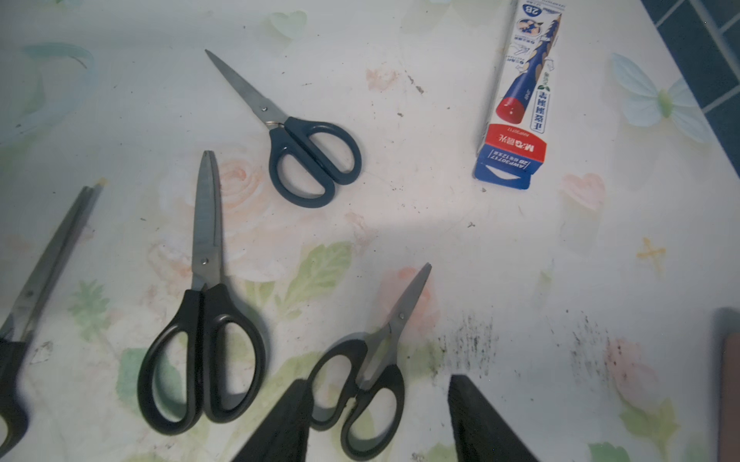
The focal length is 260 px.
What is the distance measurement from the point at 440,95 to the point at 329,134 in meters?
0.105

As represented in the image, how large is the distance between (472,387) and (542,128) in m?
0.206

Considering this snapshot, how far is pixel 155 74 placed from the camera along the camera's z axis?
0.701 feet

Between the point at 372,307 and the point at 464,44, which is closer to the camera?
the point at 372,307

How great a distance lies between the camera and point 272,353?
16.2 cm

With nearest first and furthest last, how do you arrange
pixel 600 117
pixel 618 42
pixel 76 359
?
pixel 76 359, pixel 600 117, pixel 618 42

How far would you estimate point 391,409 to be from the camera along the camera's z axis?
0.158 metres

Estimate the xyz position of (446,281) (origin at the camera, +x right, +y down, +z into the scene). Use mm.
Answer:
(53, 30, 184)

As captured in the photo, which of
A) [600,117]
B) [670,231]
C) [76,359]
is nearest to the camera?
[76,359]

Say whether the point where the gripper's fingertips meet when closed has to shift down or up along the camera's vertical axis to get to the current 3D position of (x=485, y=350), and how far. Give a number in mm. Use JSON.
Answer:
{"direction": "down", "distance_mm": 20}

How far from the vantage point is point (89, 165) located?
0.615ft

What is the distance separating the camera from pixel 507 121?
20.8 centimetres

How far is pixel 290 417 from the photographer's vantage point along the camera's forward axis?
73mm

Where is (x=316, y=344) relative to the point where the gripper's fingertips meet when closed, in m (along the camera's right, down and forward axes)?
(-0.036, 0.014, 0.070)

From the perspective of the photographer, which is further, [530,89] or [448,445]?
[530,89]

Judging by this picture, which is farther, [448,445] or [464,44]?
[464,44]

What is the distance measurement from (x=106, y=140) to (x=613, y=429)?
0.399 m

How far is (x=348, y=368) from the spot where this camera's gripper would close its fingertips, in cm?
7.4

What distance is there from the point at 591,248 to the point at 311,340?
21.8 centimetres

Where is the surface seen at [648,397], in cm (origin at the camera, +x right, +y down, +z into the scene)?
(18.5, 10.1, 17.2)

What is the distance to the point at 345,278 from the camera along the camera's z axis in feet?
0.585

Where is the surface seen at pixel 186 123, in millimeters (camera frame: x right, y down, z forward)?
(-145, -82, 203)

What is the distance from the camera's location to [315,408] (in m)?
0.155

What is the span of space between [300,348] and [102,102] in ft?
0.776

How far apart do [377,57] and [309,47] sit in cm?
6.2

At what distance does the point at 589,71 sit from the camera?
0.256m

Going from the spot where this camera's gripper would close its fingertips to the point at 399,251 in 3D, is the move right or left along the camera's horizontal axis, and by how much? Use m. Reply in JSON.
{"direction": "right", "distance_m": 0.020}
